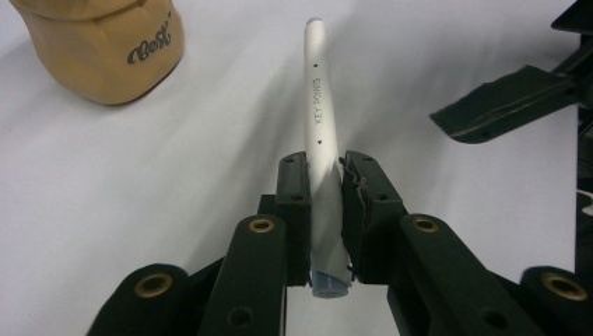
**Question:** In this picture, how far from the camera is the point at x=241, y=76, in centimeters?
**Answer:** 21.4 cm

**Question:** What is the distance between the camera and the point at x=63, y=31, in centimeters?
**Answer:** 14.5 cm

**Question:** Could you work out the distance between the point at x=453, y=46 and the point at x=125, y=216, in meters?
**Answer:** 0.276 m

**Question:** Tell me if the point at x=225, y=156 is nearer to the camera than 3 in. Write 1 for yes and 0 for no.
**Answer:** 0

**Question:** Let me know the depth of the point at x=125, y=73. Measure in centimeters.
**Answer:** 17.1 cm

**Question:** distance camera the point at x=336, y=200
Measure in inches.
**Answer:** 3.5 in

